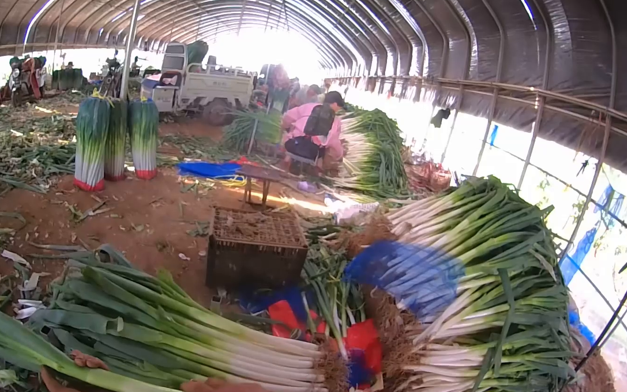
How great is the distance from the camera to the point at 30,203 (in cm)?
113.2

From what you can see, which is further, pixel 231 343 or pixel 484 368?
pixel 484 368

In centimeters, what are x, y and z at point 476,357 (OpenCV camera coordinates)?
(61.7, 57.9, 81.7)

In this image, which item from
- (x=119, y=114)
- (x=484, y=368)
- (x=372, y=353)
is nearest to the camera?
(x=484, y=368)

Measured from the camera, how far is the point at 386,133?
344.5cm

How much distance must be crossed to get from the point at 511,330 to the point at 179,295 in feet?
3.732

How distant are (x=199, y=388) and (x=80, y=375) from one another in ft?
0.565

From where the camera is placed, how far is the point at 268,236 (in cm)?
135.7

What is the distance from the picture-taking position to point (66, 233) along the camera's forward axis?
1150 millimetres

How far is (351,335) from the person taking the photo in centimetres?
119.9

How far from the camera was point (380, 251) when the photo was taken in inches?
48.96

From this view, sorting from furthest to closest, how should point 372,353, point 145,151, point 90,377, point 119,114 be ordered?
point 145,151
point 119,114
point 372,353
point 90,377

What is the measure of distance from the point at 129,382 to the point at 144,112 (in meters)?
2.074

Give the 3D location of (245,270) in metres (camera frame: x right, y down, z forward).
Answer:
(-0.323, 0.354, 1.322)

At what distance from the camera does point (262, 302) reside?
129.1 centimetres

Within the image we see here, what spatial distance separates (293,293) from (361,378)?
543 millimetres

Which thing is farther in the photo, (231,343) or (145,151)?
(145,151)

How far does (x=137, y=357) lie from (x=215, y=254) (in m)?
0.796

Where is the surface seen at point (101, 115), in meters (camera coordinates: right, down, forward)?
(-1.332, -0.532, 1.427)

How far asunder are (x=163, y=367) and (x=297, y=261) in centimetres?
95.1

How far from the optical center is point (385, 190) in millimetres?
3299

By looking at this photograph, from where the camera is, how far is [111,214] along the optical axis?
148.5cm

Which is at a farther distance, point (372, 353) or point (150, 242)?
point (150, 242)
